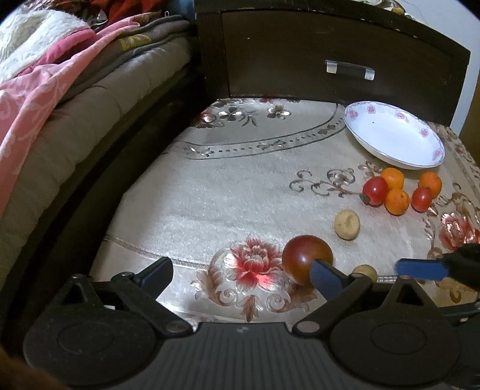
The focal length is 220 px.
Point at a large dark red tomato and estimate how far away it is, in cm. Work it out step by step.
Location: (306, 258)
Opposite edges: (287, 275), (323, 240)
Size in the image = √((323 − 287)² + (275 − 240)²) = 50 px
Actual size ≈ 3.9 cm
Depth = focal length × actual size ÷ size in the image = 220 × 3.9 ÷ 50 = 17.2 cm
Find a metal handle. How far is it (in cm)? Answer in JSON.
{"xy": [349, 70], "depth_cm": 29.6}
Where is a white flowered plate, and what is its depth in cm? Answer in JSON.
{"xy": [396, 135], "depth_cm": 30.2}
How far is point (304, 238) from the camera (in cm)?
17.1
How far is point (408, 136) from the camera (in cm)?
29.6
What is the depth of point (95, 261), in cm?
18.4
